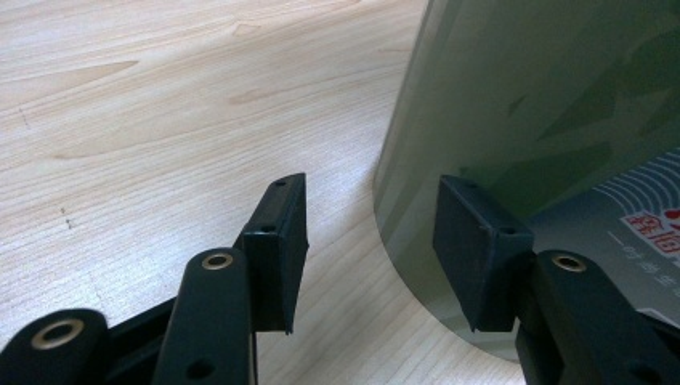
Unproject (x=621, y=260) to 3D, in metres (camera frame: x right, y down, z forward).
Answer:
(0.067, 0.016, 0.082)

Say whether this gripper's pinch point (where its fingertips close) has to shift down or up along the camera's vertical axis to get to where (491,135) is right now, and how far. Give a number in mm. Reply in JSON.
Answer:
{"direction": "up", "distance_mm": 19}

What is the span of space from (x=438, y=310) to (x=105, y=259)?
0.493 feet

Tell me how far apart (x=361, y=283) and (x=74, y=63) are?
206 mm

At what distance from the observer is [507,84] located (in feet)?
0.307

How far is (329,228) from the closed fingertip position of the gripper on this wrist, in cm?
6.9

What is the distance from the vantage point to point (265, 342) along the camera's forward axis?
0.146 metres

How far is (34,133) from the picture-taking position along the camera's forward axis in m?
0.175

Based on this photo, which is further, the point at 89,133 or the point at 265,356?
the point at 89,133

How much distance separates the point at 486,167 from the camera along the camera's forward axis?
3.69 inches

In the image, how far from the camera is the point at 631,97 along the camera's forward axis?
7.7 centimetres

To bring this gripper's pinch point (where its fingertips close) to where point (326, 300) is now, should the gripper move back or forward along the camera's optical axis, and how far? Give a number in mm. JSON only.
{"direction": "forward", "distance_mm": 47}

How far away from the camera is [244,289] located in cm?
6.3

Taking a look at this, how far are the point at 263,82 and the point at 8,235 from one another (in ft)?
0.482

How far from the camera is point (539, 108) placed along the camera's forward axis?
9.1cm

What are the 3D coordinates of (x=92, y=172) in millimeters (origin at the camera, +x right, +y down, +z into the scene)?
(-122, -10, 170)

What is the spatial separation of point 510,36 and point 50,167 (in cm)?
20.2

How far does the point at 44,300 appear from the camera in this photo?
0.140 m

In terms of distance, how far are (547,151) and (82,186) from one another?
0.637 ft

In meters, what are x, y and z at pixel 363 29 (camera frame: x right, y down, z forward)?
(0.018, -0.125, 0.265)

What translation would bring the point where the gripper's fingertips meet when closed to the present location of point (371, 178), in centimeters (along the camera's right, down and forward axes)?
(0.8, -1.0, 8.5)

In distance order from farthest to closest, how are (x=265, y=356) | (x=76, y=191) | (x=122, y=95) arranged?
1. (x=122, y=95)
2. (x=76, y=191)
3. (x=265, y=356)

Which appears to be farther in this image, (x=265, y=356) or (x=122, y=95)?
(x=122, y=95)

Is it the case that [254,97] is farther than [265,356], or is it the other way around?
[254,97]

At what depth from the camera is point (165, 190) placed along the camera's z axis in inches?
6.77

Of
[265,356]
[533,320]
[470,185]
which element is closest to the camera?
[533,320]

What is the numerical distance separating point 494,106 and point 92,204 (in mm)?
175
